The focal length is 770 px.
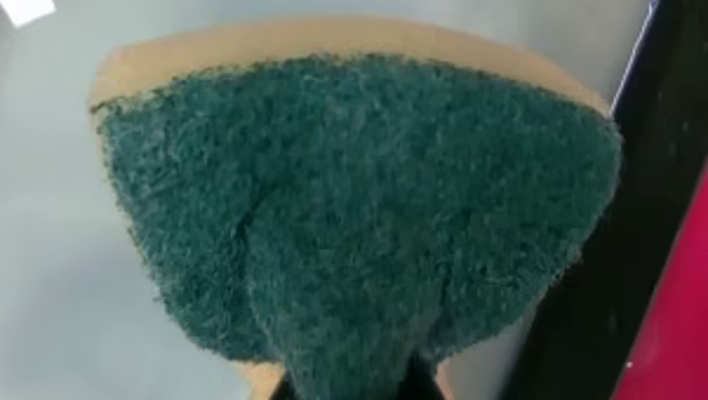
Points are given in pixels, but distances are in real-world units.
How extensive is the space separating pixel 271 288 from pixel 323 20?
0.126 meters

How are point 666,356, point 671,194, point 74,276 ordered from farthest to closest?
point 666,356 > point 74,276 > point 671,194

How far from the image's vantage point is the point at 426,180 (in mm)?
81

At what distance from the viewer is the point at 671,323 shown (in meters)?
0.221

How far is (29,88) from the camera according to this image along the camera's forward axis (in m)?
0.189

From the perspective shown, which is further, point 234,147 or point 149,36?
point 149,36

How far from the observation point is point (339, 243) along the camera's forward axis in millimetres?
80

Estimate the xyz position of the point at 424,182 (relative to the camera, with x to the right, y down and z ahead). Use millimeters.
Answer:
(7, -2, 81)

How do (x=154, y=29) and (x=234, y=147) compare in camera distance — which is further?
(x=154, y=29)

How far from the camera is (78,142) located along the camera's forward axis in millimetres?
193

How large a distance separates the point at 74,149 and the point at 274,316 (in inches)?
5.15

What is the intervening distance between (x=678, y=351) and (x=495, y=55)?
0.102 m

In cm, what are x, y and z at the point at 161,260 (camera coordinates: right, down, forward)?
(-2.0, 0.6, 8.0)

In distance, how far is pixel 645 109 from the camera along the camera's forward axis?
0.195 metres

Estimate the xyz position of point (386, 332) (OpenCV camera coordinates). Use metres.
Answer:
(0.003, 0.014, 0.081)

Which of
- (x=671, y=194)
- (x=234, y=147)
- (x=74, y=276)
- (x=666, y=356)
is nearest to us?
(x=234, y=147)

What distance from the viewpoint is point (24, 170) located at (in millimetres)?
193

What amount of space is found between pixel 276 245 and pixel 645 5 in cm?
16.0

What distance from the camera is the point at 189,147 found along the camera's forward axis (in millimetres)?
76

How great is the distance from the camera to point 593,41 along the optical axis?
202 millimetres

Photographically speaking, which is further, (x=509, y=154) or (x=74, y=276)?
(x=74, y=276)

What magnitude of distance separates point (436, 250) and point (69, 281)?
14.3 cm

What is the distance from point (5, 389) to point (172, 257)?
0.149 m
